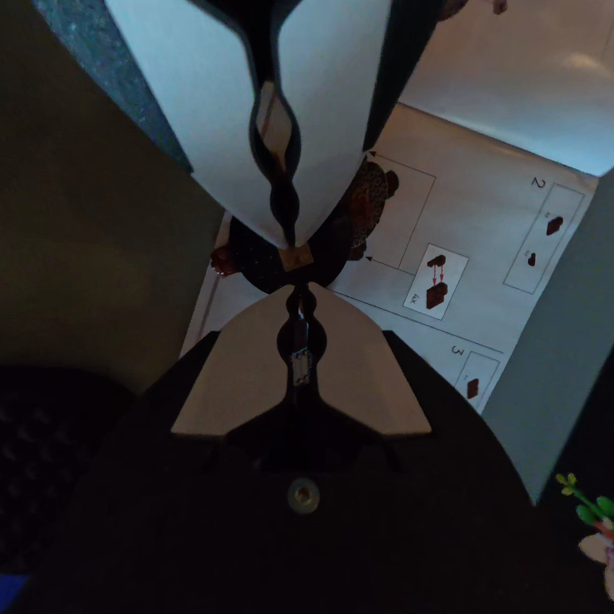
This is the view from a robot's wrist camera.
Q: How much is the distance from the spot at column 523, row 148 to the spot at column 275, row 150 (cm)? Reply in plain English.
A: That's roughly 12.6 centimeters.
Q: Going by depth from the camera, is the spot at column 491, row 220 the nearer one relative to the spot at column 303, row 121? Write 1 for yes and 0 for no.
A: 0
Q: Depth reading at the spot at column 523, row 148 (cm)? Reply in plain English.
A: 13.9 centimeters or so.
Q: Is the spot at column 275, row 150 more remote from the camera than the spot at column 138, row 95? Write 1 for yes and 0 for no.
A: 1
Q: What is the depth value of the spot at column 308, row 449 (cm)? Reply in plain English.
A: About 16.4 centimeters.
Q: From the spot at column 138, row 95, how far is the spot at column 47, row 160 (cm)? Reply in plain English.
A: Straight line: 12.6 centimeters.
Q: How far is the spot at column 47, row 160 from me, looking through this camera (cm)? Reply in plain English.
A: 14.7 centimeters from the camera.
